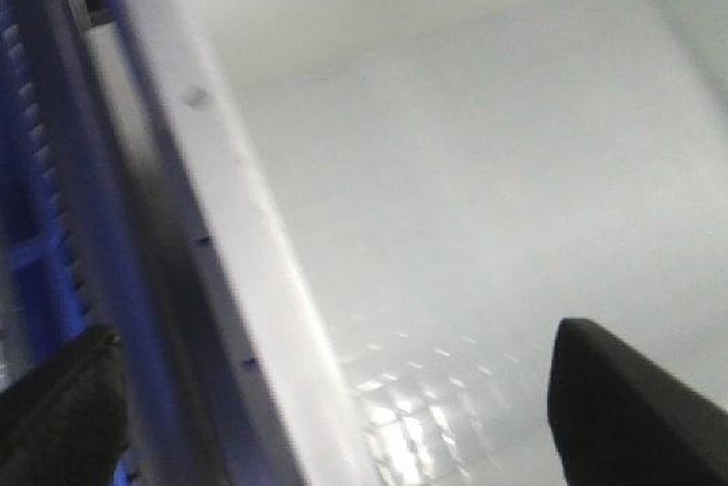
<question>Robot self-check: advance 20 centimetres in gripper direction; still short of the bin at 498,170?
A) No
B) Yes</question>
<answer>B) Yes</answer>
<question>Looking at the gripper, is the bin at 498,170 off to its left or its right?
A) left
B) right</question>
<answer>B) right</answer>
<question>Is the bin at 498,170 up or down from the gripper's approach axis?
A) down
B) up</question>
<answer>A) down</answer>
